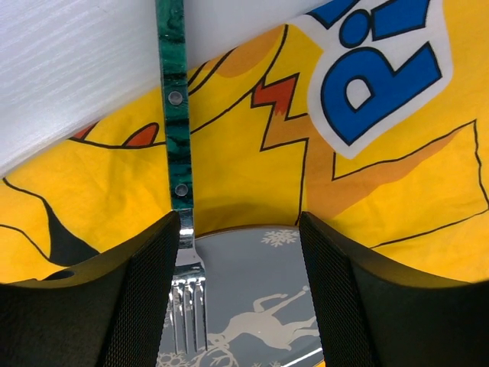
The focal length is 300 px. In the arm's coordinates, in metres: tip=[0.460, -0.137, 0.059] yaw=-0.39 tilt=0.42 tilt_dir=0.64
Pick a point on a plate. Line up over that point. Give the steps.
Plate: pixel (262, 325)
Where the gripper would land: (224, 183)
Gap right in the image ≈ 0.029 m
Gap up in the image ≈ -0.145 m
Image right, in the arm's axes = (cos(yaw), sin(yaw)) = (cos(-0.39), sin(-0.39)) = (0.925, -0.380)
Image up, in the arm's axes = (-sin(yaw), cos(yaw)) = (0.380, 0.925)
Move = gap right × image right + gap up × image up = 0.029 × (0.925, -0.380) + (-0.145) × (0.380, 0.925) = (-0.028, -0.145) m
Goal = tip + move = (0.460, -0.137) + (-0.028, -0.145) = (0.432, -0.282) m
Length of the move = √((-0.028)² + (-0.145)²) = 0.148 m
Lined up before the move (within 0.02 m)? 0.148 ≥ 0.02, so no
